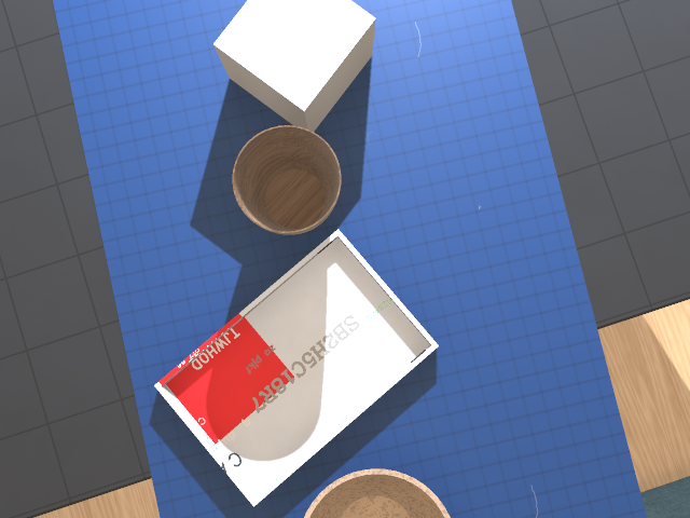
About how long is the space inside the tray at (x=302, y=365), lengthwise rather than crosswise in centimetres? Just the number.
16.5
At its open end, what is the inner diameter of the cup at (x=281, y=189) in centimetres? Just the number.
6.7
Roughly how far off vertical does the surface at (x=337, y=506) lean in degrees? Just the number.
38
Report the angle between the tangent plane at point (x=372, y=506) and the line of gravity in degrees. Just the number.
90
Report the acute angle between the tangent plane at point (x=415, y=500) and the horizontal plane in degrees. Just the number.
55
